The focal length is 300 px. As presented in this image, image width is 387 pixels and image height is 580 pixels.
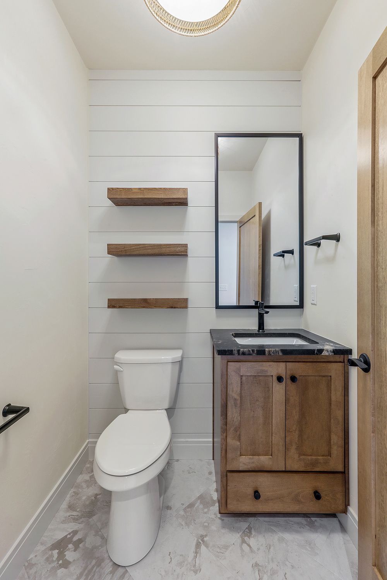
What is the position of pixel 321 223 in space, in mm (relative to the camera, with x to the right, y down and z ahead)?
(746, -387, 1735)

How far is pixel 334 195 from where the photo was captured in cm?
157

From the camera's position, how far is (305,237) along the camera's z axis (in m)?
1.99

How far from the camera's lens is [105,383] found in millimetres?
2051

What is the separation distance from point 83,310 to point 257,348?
1.17m

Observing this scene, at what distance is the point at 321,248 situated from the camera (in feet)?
5.65

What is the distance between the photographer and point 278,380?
144 centimetres

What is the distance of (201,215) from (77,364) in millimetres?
1264

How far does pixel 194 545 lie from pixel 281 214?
188cm

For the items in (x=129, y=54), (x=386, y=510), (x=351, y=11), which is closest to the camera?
(x=386, y=510)

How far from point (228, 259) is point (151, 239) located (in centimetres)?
53

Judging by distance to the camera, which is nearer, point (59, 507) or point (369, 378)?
point (369, 378)

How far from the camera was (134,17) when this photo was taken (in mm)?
1598

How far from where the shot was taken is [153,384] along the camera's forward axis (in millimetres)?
1815

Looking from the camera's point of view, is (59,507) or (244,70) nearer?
(59,507)

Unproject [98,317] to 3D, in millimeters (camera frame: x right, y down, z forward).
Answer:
(-649, 187, 2039)

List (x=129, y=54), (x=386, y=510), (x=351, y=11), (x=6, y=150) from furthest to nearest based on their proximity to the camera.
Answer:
(x=129, y=54)
(x=351, y=11)
(x=6, y=150)
(x=386, y=510)

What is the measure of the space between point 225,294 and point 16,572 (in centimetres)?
167

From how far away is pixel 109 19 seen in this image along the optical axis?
5.32ft

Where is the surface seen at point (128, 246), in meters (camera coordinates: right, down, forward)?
(-0.41, -0.28, 1.88)

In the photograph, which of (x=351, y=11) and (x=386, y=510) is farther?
(x=351, y=11)

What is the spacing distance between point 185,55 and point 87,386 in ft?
7.37

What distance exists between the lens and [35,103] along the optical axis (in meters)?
1.36
